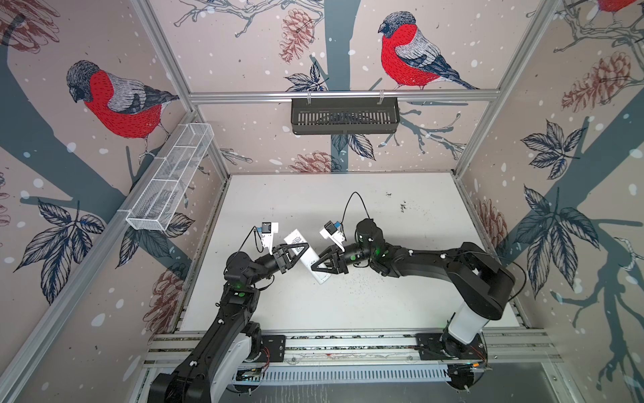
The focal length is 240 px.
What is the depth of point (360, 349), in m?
0.757
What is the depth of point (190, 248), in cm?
100.3
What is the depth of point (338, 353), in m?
0.741
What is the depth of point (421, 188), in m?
1.184
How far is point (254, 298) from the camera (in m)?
0.628
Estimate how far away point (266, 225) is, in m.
0.694
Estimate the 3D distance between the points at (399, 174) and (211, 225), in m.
0.959
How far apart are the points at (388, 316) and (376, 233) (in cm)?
34.4
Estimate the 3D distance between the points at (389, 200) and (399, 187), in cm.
11.3
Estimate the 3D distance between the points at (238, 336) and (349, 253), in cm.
35.9
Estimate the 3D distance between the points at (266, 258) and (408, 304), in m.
0.514
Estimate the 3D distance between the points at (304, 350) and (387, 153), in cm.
90.7
